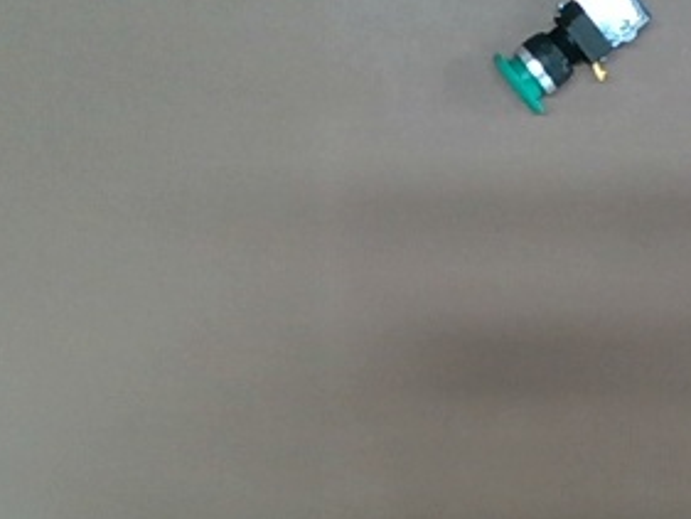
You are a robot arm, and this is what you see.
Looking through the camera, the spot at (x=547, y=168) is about 0.50 meters away.
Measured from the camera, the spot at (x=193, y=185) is 0.55 meters away.
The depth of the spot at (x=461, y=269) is 0.53 meters.
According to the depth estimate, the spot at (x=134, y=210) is 0.56 meters from the camera.
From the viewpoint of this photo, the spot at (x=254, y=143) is 0.53 meters away.
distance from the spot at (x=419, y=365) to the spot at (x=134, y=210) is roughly 0.18 meters
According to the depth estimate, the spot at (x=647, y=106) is 0.49 meters from the camera.
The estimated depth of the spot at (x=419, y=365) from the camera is 0.54 meters.
